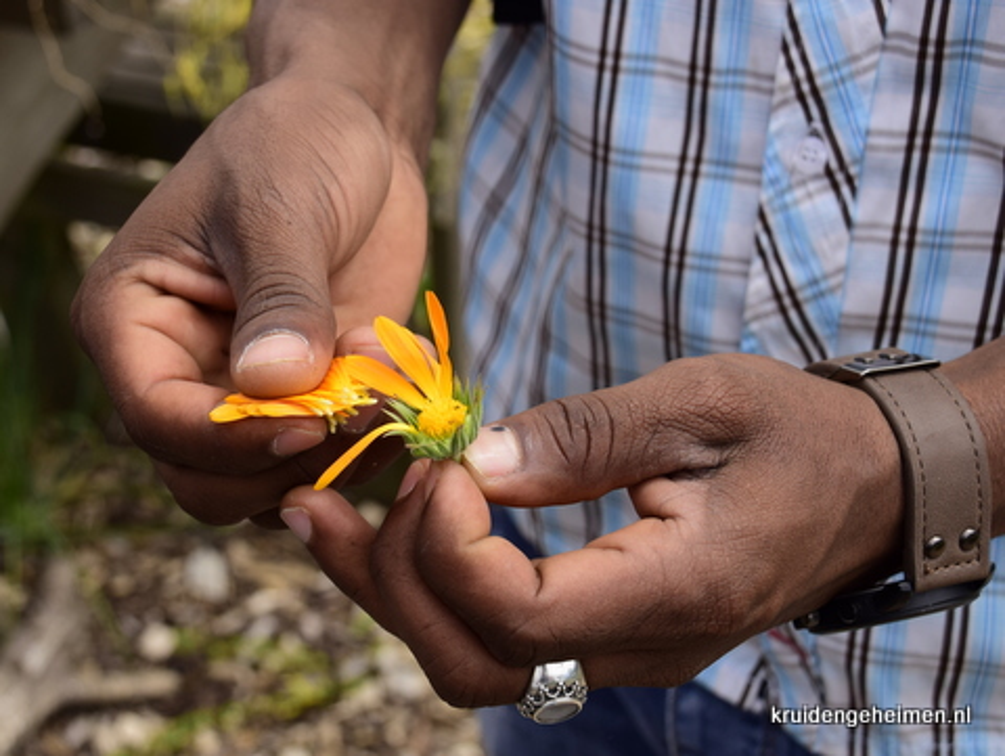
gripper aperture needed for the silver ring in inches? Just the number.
0.7
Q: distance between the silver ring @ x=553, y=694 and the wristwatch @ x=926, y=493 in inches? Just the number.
4.3
